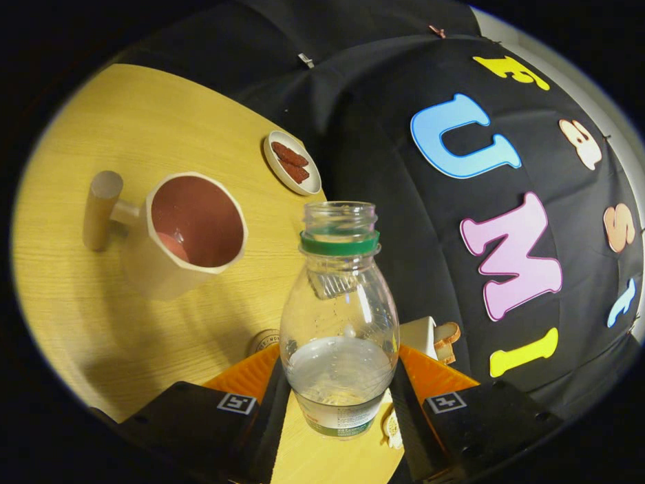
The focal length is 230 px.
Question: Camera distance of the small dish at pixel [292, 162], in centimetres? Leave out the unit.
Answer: 55.4

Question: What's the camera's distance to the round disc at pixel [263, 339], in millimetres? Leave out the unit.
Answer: 257

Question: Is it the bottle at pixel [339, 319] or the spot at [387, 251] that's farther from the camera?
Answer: spot at [387, 251]

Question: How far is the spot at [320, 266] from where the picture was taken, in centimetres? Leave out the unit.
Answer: 8.9

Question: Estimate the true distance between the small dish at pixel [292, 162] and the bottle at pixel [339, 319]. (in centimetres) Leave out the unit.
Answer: 54.8

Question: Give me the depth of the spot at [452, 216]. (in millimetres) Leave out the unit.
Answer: 550

